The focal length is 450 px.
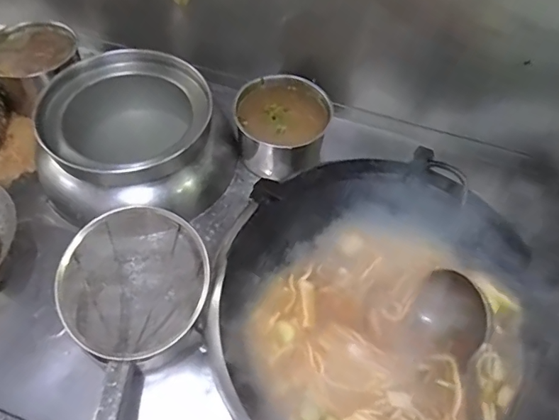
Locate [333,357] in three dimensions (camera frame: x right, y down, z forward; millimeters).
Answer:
(72, 196, 594)

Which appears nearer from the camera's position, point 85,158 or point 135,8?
point 85,158

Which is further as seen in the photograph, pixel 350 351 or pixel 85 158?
pixel 85 158

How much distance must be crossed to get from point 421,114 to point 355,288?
0.626 m

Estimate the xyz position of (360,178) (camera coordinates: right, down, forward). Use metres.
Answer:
(0.131, -0.051, 0.727)

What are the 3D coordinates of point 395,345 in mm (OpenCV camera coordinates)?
(163, 190, 634)

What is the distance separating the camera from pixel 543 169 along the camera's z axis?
37.95 inches

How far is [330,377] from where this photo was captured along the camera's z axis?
58.1 cm

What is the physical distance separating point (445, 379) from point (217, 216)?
19.29 inches

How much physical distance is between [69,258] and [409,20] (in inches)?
35.18

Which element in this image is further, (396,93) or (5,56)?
(396,93)

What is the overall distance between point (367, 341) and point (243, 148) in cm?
47.3

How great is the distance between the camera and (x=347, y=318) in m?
0.641

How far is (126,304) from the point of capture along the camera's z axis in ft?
2.390

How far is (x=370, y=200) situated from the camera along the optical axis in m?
0.704

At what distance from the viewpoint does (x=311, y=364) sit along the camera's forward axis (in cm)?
58.3

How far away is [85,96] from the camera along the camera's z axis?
86.7cm

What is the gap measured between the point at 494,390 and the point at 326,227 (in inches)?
12.40

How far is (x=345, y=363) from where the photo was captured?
594mm

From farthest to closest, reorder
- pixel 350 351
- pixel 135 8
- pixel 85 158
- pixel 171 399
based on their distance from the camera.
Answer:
pixel 135 8 > pixel 85 158 > pixel 171 399 > pixel 350 351

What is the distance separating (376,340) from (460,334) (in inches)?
4.62

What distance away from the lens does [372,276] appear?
68.1cm

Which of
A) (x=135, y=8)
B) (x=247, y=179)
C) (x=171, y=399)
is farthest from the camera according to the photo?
(x=135, y=8)
